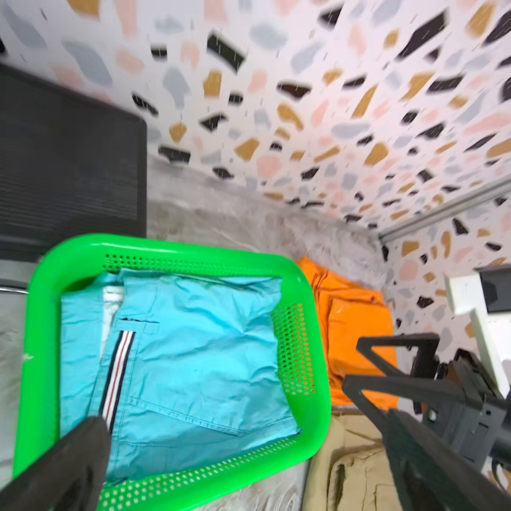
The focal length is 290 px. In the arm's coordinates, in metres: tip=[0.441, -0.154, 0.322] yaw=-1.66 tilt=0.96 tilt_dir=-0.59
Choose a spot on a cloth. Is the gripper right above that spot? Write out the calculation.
Cloth: at (188, 394)
Spot straight below the gripper: (105, 383)
Gap right in the image ≈ 0.099 m
Gap up in the image ≈ -0.015 m
Image right, in the arm's axes = (cos(yaw), sin(yaw)) = (cos(-1.66), sin(-1.66)) = (-0.089, -0.996)
Image up, in the arm's axes = (-sin(yaw), cos(yaw)) = (0.996, -0.089)
Move = gap right · image right + gap up · image up = 0.099 · (-0.089, -0.996) + (-0.015) · (0.996, -0.089) = (-0.024, -0.097) m
Goal = tip + move = (0.441, -0.154) + (-0.024, -0.097) = (0.417, -0.251) m
Distance to move = √((-0.024)² + (-0.097)²) = 0.100 m
Lined up (within 0.02 m)? 0.100 ≥ 0.02, so no
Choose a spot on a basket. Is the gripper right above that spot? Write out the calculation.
Basket: at (74, 263)
Spot straight below the gripper: (105, 383)
Gap right in the image ≈ -0.051 m
Gap up in the image ≈ 0.110 m
Image right, in the arm's axes = (cos(yaw), sin(yaw)) = (cos(-1.66), sin(-1.66)) = (-0.089, -0.996)
Image up, in the arm's axes = (-sin(yaw), cos(yaw)) = (0.996, -0.089)
Move = gap right · image right + gap up · image up = -0.051 · (-0.089, -0.996) + 0.110 · (0.996, -0.089) = (0.114, 0.041) m
Goal = tip + move = (0.441, -0.154) + (0.114, 0.041) = (0.555, -0.113) m
Distance to move = √(0.114² + 0.041²) = 0.121 m
Lined up (within 0.02 m)? 0.121 ≥ 0.02, so no
